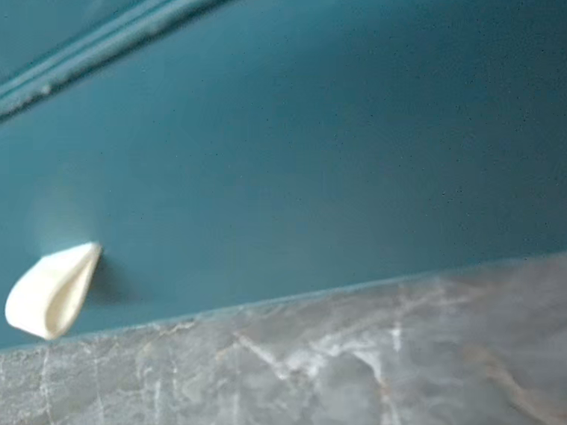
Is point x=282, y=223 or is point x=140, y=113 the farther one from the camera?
point x=282, y=223
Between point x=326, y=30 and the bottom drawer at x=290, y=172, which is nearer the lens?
point x=326, y=30
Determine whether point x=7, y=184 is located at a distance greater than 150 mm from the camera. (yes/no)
No.
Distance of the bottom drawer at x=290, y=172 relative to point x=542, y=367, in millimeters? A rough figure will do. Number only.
55
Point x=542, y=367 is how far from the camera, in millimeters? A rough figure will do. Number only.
100
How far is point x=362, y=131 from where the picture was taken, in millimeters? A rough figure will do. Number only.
81
